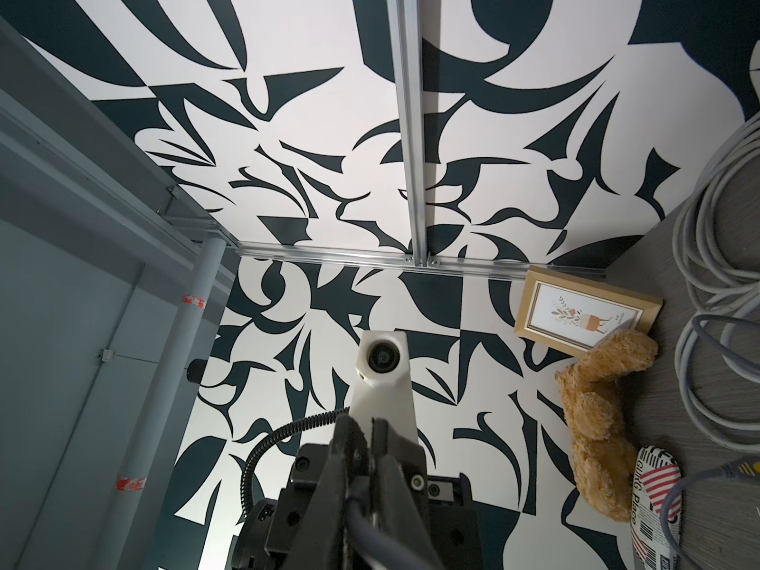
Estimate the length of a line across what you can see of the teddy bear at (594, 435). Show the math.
True span ≈ 25.5 cm
Opposite edges: (584, 498), (611, 333)
Span in the image = √((611 − 584)² + (498 − 333)²) = 167 px
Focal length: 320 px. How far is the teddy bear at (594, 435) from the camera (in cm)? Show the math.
Distance from the camera = focal length × true span / span in the image = 320 × 25.5 / 167 = 48.9 cm
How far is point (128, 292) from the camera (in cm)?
257.5
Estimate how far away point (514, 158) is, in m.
0.49
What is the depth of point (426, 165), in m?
0.53
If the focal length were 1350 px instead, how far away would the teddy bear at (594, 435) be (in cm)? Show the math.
Distance from the camera = focal length × true span / span in the image = 1350 × 25.5 / 167 = 206.1 cm
